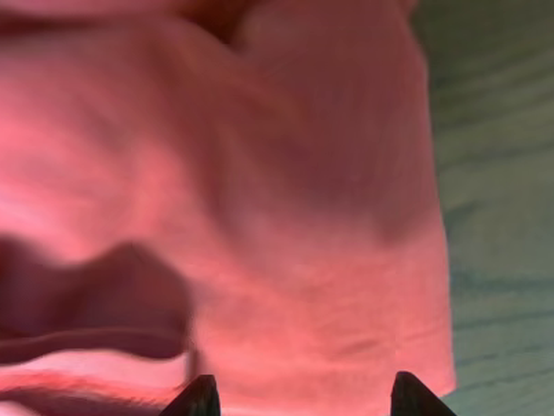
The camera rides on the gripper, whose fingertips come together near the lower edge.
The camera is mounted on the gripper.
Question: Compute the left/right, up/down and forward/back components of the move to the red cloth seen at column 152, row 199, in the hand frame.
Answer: Left 5.0 cm / up 2.4 cm / forward 6.8 cm

